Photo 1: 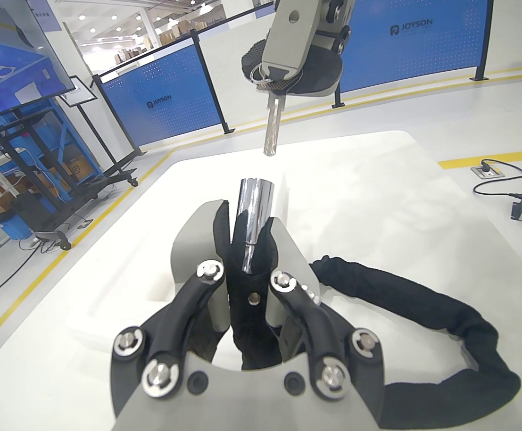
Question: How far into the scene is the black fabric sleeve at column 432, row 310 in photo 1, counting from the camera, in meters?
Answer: 0.18 m.

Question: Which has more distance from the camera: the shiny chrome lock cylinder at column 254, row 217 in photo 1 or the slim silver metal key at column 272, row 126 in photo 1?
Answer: Farther: the slim silver metal key

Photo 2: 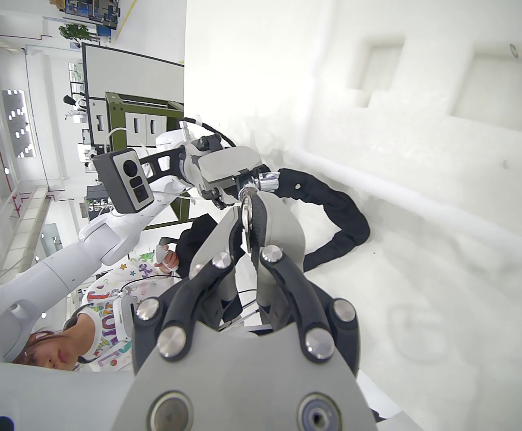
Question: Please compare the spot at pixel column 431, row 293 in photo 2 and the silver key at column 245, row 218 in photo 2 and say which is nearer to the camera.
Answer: The silver key at column 245, row 218 in photo 2, by the look of it.

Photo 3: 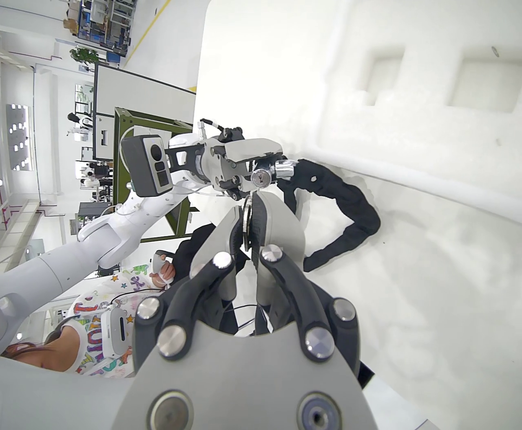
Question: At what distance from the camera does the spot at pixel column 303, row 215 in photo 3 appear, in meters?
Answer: Somewhere near 0.32 m.

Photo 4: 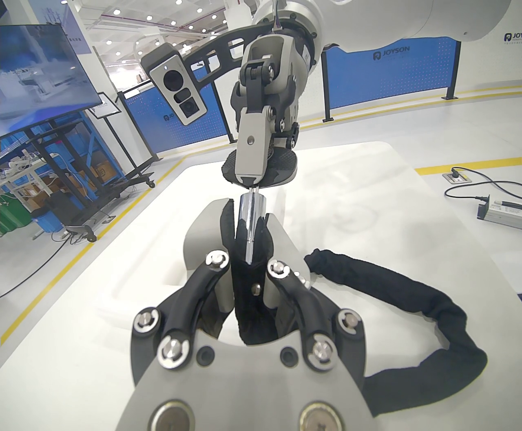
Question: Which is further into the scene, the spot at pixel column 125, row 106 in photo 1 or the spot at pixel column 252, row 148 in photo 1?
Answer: The spot at pixel column 125, row 106 in photo 1 is the farther one.

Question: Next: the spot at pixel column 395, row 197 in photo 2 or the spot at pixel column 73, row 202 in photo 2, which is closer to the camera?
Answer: It's the spot at pixel column 395, row 197 in photo 2.

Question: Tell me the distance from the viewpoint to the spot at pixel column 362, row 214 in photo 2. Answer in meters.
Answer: Looks like 0.22 m.

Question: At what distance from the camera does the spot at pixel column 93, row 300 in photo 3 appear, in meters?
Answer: Looks like 0.71 m.

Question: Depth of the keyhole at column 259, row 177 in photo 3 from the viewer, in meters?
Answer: It's 0.20 m away.

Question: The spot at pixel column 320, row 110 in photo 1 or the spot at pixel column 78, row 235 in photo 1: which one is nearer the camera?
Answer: Closer: the spot at pixel column 78, row 235 in photo 1

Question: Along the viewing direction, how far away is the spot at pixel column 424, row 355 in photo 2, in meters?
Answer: Approximately 0.19 m.

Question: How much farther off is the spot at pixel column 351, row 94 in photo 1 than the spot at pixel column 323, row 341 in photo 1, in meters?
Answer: Depth difference is 2.68 m.

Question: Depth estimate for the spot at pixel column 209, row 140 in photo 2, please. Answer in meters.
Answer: About 0.21 m.

